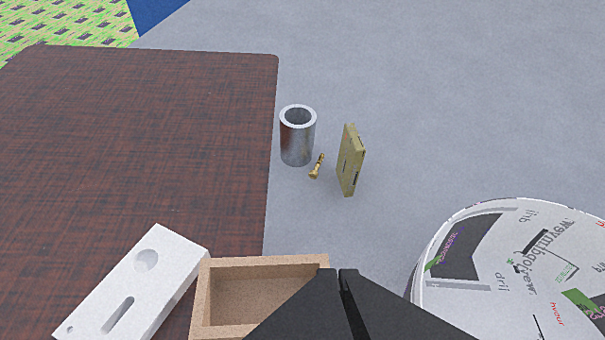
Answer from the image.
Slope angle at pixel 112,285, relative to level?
0°
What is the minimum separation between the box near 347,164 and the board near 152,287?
13.1 centimetres
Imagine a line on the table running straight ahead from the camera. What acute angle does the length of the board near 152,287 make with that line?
23°
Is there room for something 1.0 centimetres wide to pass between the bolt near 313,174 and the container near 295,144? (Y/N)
N
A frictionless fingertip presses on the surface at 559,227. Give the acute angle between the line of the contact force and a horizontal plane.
2°
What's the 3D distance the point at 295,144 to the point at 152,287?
16.4 centimetres
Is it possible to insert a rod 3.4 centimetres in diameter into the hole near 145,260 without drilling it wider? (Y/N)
N
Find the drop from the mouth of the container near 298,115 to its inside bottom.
5.0 centimetres
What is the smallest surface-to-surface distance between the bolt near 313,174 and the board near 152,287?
11.8 centimetres
